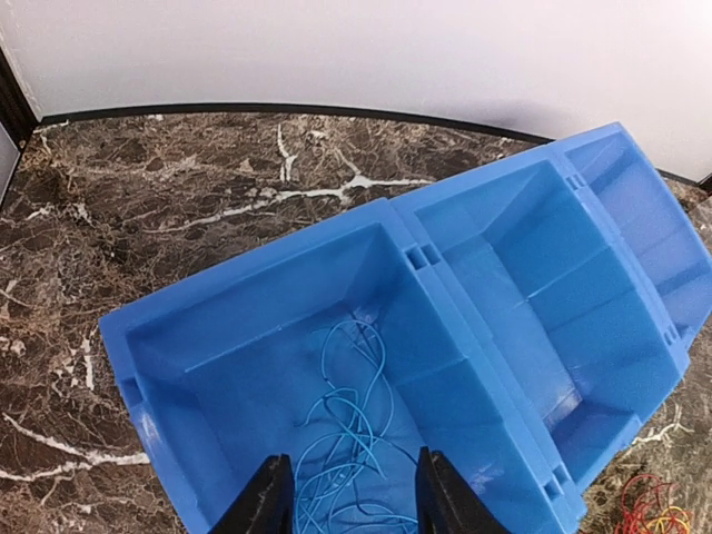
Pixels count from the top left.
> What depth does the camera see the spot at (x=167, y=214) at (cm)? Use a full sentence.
Along the camera's viewing axis, the spot at (x=167, y=214) is 29.4 cm out.
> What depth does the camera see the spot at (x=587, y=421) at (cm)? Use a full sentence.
Along the camera's viewing axis, the spot at (x=587, y=421) is 27.2 cm out.
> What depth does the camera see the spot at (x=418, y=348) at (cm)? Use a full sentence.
Along the camera's viewing axis, the spot at (x=418, y=348) is 20.8 cm out.
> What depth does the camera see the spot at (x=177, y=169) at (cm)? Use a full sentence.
Along the camera's viewing axis, the spot at (x=177, y=169) is 31.2 cm out.
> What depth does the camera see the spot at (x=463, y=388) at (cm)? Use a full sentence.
Along the camera's viewing axis, the spot at (x=463, y=388) is 18.0 cm out.
